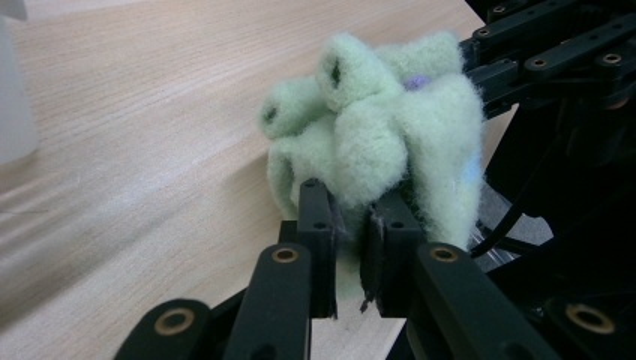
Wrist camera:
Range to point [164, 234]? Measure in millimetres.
113 millimetres from the camera.
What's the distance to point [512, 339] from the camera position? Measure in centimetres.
Estimated at 4.6 centimetres.
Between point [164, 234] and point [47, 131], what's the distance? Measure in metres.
Close to 0.052 metres.
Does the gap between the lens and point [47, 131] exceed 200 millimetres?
No
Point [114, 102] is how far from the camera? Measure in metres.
About 0.124 metres.
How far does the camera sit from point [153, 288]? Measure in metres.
That's 0.105 metres.
